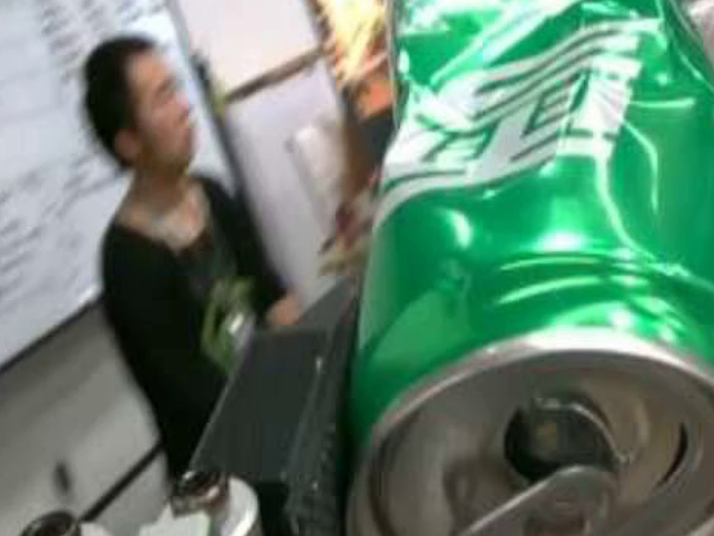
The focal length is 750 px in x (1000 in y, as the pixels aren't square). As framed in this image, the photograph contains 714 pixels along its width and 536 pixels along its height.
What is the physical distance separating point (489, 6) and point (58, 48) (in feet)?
8.97

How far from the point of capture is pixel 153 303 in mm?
1833

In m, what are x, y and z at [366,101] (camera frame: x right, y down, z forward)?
(0.026, -0.252, 1.518)

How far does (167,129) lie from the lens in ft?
6.00

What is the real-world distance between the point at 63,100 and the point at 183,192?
871 millimetres

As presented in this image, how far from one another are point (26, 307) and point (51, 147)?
0.40 m

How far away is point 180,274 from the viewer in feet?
6.17

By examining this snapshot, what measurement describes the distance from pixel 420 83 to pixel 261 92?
3.04 metres

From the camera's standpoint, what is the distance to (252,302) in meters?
2.02

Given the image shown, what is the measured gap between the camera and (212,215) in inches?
77.98

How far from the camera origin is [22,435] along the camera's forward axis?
8.233ft

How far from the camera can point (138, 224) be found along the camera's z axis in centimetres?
185.5

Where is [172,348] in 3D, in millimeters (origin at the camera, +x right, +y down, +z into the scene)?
(-420, 141, 1845)

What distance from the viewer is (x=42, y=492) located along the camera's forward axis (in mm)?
2546

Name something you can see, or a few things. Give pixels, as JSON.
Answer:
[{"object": "can", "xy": [560, 192]}]
